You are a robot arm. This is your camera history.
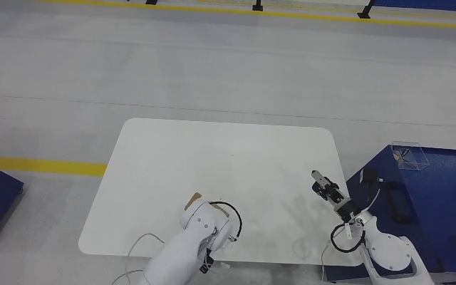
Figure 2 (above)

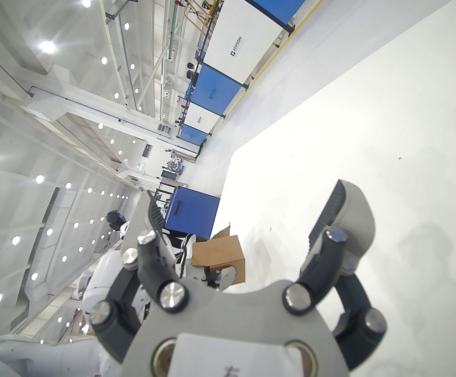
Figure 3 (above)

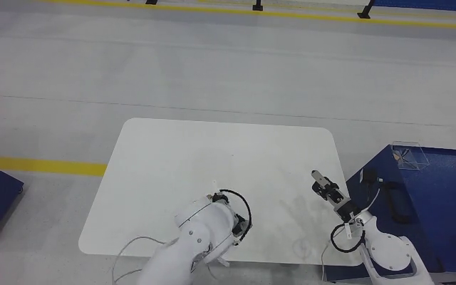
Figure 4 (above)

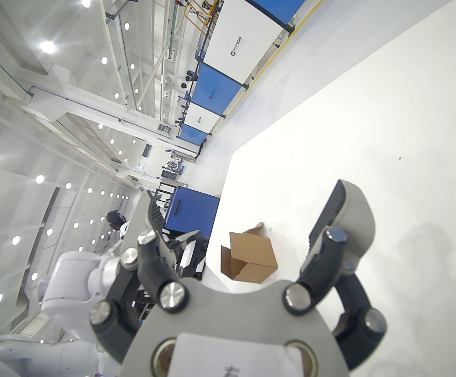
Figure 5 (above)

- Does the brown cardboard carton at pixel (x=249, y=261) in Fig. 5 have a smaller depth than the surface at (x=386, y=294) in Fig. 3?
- no
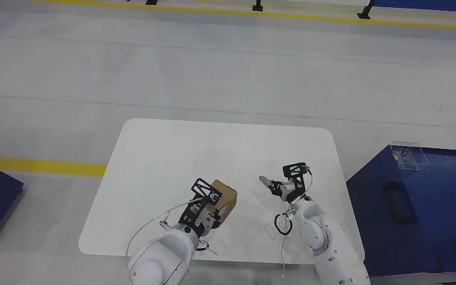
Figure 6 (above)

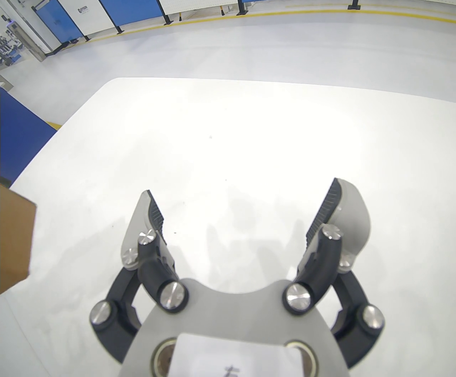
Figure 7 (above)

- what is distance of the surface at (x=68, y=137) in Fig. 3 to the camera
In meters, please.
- roughly 3.83 meters
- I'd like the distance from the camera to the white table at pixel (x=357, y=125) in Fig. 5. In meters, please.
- roughly 0.33 meters
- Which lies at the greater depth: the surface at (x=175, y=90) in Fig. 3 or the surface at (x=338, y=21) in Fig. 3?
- the surface at (x=175, y=90) in Fig. 3
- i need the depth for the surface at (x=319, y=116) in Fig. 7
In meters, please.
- roughly 0.31 meters
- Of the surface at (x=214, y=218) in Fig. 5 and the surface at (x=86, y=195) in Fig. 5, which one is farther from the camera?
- the surface at (x=86, y=195) in Fig. 5
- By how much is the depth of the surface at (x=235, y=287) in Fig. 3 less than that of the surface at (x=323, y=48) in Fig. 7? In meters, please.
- 1.03 meters
